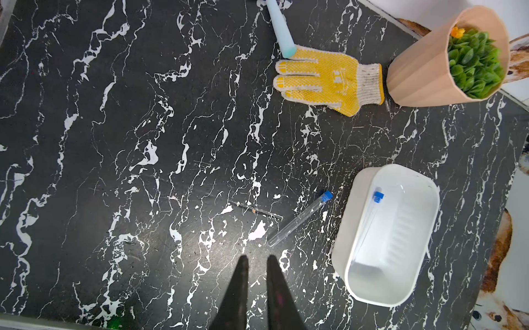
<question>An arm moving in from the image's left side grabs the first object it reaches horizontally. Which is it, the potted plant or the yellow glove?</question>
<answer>the yellow glove</answer>
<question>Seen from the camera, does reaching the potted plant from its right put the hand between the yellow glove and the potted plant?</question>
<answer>no</answer>
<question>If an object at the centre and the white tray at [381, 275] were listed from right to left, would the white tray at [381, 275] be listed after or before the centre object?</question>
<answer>before</answer>
